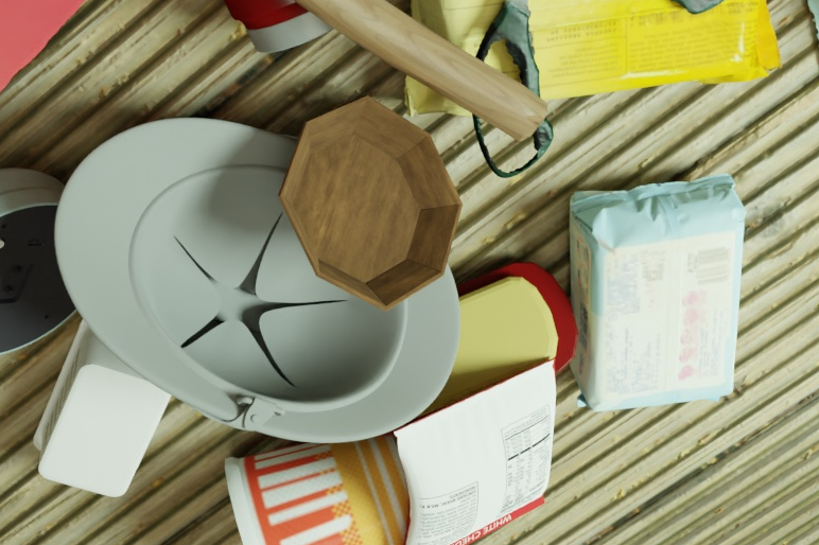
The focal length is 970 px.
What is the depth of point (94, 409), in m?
0.672
